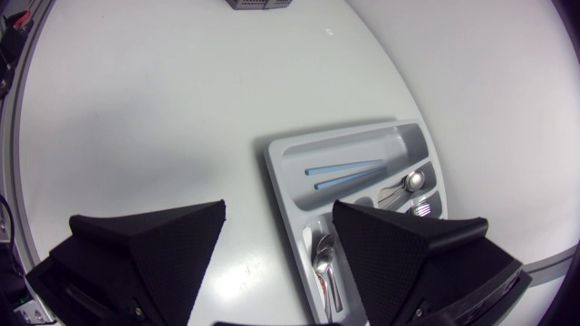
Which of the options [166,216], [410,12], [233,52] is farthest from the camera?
[410,12]

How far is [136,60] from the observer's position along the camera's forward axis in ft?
0.649

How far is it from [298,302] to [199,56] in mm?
342

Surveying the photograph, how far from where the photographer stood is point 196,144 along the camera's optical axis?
0.688ft

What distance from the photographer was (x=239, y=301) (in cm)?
17.6

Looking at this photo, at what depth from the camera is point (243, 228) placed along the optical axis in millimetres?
206

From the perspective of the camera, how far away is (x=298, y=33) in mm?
357

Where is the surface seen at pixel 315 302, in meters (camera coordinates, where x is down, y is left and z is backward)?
(0.164, -0.037, -0.179)

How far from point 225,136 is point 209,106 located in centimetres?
4.2

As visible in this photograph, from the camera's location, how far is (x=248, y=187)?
22.3 centimetres

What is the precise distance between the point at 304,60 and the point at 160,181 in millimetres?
293

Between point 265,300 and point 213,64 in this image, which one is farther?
point 213,64

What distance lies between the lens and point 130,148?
17.4cm

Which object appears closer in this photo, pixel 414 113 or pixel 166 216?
pixel 166 216

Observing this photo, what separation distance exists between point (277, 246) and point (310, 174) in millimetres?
100

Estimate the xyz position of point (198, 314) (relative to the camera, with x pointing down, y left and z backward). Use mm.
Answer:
(168, 86, -151)

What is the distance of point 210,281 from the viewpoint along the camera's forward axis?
0.171 metres

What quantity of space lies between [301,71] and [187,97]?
18.8 centimetres

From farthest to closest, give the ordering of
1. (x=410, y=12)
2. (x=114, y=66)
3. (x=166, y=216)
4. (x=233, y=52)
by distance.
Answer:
1. (x=410, y=12)
2. (x=233, y=52)
3. (x=114, y=66)
4. (x=166, y=216)

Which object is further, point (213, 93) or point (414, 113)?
point (414, 113)

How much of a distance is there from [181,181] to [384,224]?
0.189 metres

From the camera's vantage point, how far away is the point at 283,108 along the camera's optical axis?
0.279m

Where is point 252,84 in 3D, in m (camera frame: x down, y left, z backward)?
(-0.092, 0.040, -0.268)
